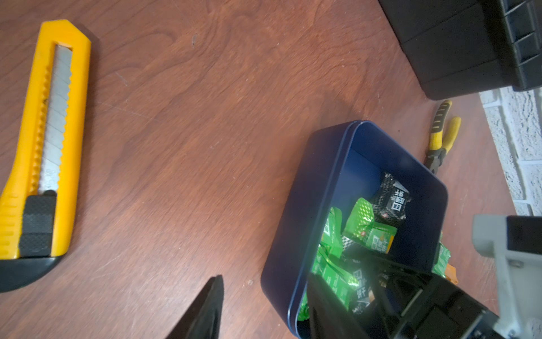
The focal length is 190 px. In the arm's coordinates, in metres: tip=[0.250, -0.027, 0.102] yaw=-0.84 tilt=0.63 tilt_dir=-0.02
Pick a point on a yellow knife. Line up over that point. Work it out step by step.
Yellow knife: at (44, 147)
Spot straight below the gripper: (224, 228)
Gap right in the image ≈ -0.113 m
Gap up in the image ≈ 0.066 m
Image right, in the arm's axes = (cos(yaw), sin(yaw)) = (cos(-0.84), sin(-0.84)) = (0.667, -0.745)
Image up, in the arm's axes = (-sin(yaw), cos(yaw)) = (0.745, 0.667)
Move = gap right · image right + gap up · image up = -0.113 · (0.667, -0.745) + 0.066 · (0.745, 0.667) = (-0.026, 0.128) m
New position = tip + move = (0.250, -0.027) + (-0.026, 0.128) = (0.224, 0.101) m
Length of the move = √((-0.026)² + 0.128²) = 0.131 m
Lined up before moving (within 0.02 m)? 0.131 ≥ 0.02, so no
